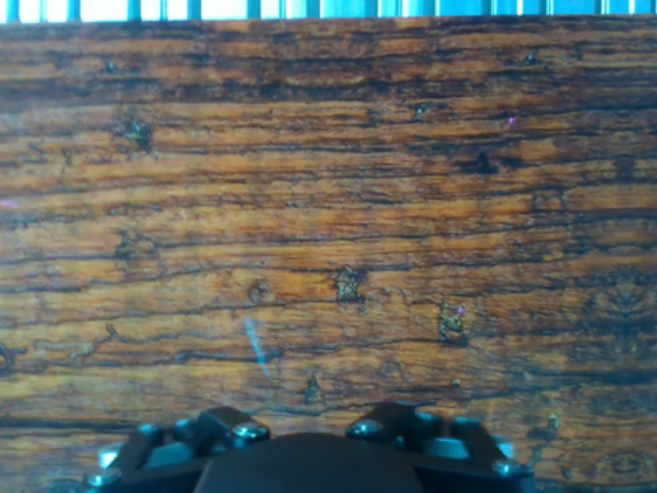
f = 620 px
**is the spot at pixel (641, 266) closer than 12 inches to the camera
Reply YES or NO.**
NO

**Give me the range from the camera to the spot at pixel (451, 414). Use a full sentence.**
The depth of the spot at pixel (451, 414) is 435 millimetres.

